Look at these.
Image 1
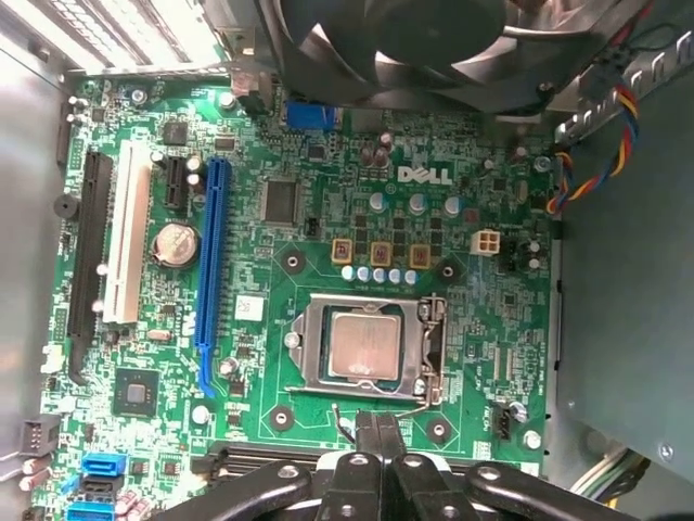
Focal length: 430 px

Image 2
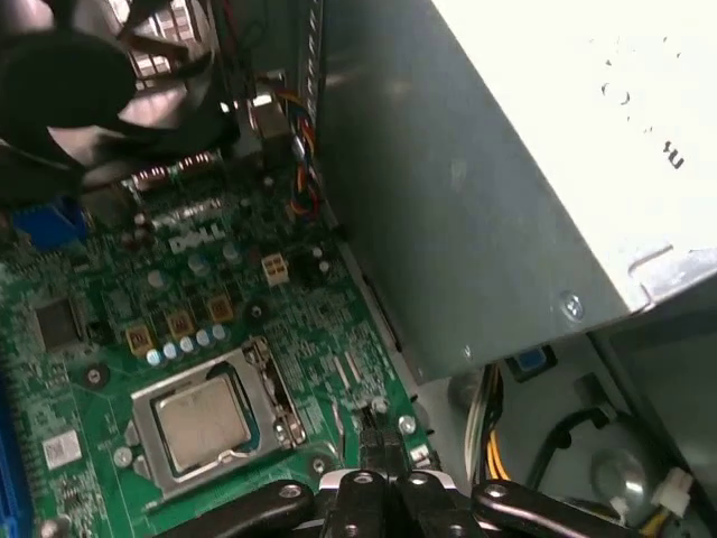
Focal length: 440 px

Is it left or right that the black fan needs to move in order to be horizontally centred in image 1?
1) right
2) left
2)
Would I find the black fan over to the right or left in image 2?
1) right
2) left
2)
